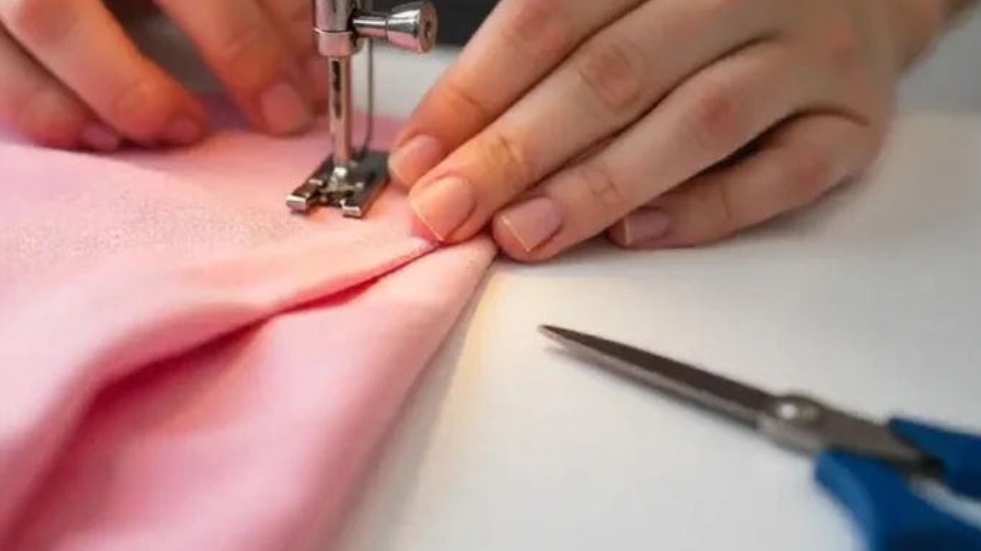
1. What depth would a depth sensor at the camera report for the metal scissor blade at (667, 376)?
Somewhere near 360 millimetres.
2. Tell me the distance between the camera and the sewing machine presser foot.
About 421 millimetres from the camera.
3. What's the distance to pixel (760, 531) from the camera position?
It's roughly 333 millimetres from the lens.
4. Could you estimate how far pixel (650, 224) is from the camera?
I'd estimate 409 millimetres.
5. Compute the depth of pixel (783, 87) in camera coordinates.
The depth is 416 millimetres.
